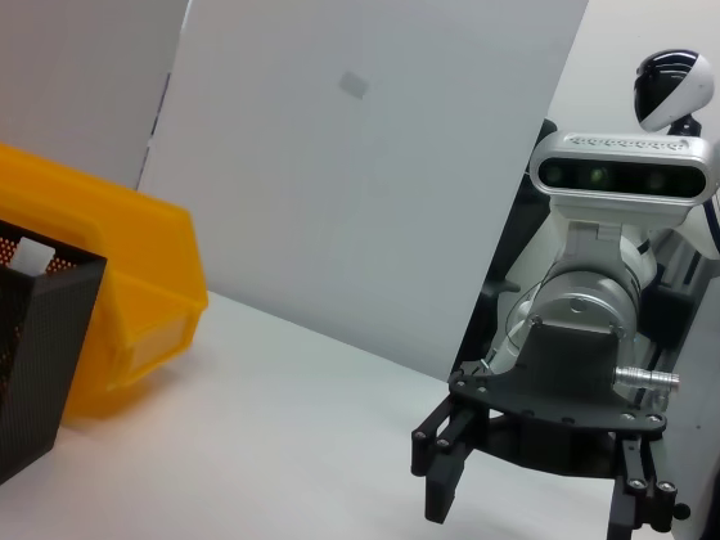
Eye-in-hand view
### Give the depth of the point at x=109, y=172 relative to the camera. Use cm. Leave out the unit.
80.0

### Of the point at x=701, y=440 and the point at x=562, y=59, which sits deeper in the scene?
point at x=701, y=440

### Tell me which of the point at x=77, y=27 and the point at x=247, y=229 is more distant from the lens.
point at x=247, y=229

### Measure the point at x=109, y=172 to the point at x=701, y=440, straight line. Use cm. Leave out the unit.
170.1

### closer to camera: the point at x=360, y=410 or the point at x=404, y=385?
point at x=360, y=410

